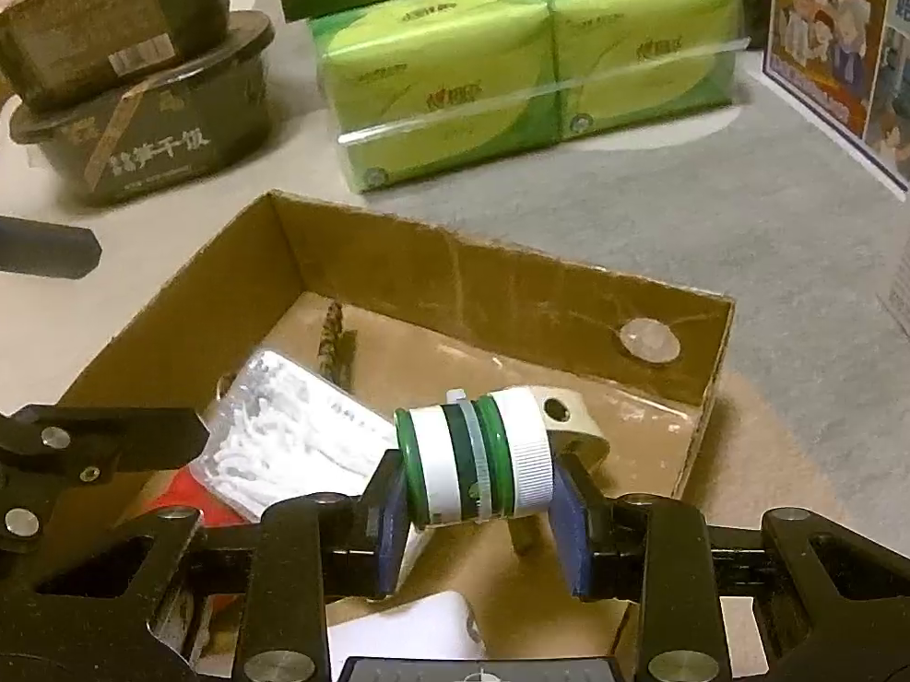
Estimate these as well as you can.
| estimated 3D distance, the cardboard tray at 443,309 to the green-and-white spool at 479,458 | 0.171 m |
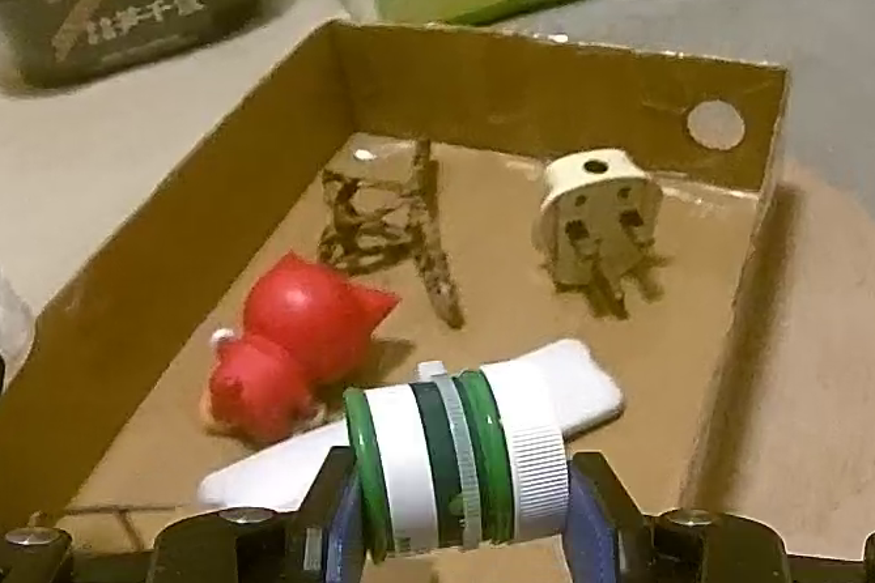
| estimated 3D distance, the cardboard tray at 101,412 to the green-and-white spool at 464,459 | 0.243 m |
